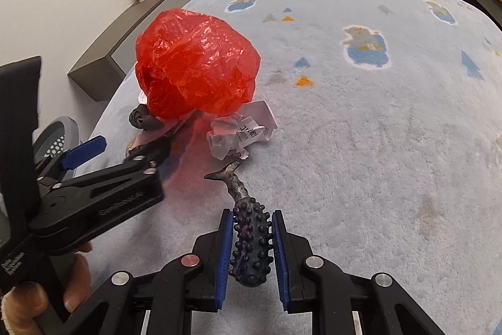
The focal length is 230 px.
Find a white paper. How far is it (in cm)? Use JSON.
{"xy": [253, 123], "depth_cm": 16.1}
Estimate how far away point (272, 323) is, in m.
0.119
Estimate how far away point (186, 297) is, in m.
0.064
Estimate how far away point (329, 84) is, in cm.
19.0
